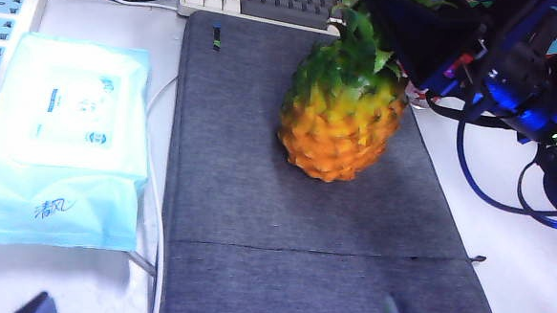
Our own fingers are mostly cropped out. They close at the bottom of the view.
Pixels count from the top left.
In the pointing direction, the distance still to close between the jaws and the pineapple is 24 cm.
Compared with the fingertips, the pineapple sits off to the side by 7 cm to the right.
